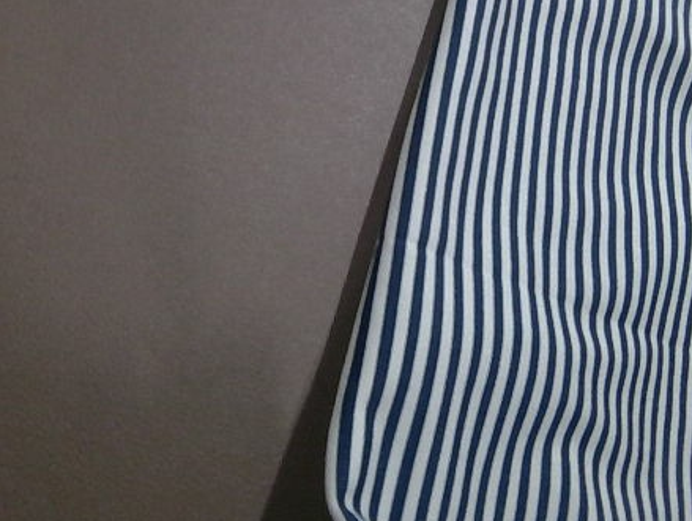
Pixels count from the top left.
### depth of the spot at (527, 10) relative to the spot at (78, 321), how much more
Around 6.8 cm

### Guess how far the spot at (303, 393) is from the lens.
Around 17.9 cm

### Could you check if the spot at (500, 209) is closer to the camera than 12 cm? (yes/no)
No

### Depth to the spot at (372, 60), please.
Around 20.2 cm

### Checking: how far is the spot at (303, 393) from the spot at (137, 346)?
Around 4.1 cm

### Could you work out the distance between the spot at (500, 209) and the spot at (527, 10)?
Around 6.7 cm

